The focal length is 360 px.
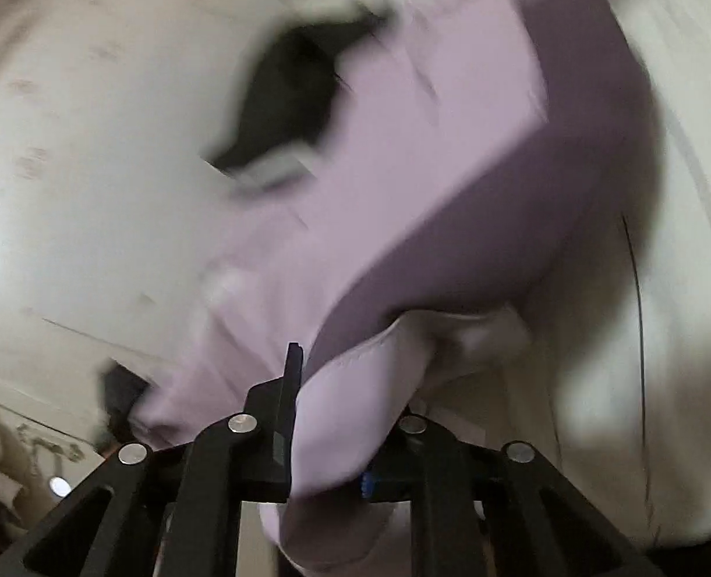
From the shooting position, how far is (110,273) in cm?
87.3

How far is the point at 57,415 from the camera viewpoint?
2.338 feet

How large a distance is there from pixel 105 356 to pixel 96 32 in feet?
4.240

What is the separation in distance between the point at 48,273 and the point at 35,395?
1.215 ft

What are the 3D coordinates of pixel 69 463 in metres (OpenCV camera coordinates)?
(-0.798, 0.529, 0.698)

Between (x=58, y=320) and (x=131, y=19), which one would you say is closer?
(x=58, y=320)

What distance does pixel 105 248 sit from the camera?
876 millimetres

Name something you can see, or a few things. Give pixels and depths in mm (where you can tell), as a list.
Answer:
- wall (60, 148): 825 mm
- bed (700, 246)
- jacket (438, 130)

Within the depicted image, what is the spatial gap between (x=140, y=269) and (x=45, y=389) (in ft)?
1.575

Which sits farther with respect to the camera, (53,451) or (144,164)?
(144,164)

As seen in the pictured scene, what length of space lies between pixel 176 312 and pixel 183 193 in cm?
37.7

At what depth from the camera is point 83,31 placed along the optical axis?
0.863m

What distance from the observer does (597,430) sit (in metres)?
0.151

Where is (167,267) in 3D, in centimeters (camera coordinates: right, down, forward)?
(-55.2, -5.6, 96.3)

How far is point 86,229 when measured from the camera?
0.852 meters

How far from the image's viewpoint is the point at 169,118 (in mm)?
1028

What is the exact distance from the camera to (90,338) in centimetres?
81.2
